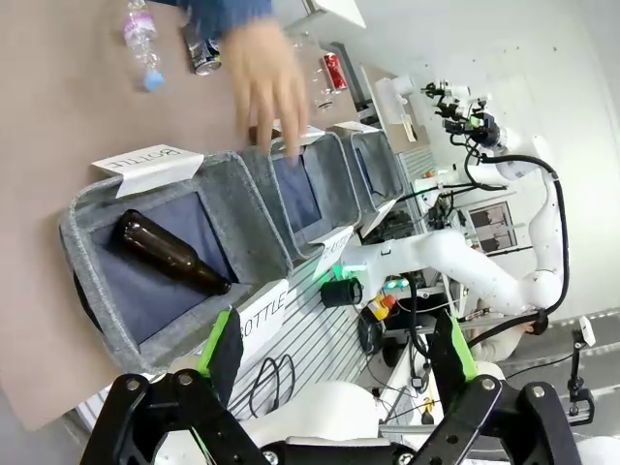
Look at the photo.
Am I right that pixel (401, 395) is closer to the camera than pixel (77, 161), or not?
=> no
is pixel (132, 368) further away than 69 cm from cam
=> no
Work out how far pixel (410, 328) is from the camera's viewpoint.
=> approximately 126.1 cm
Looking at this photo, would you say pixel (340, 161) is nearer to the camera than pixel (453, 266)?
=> yes
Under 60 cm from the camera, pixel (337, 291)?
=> no
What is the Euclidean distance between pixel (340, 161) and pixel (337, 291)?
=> approximately 40.7 cm
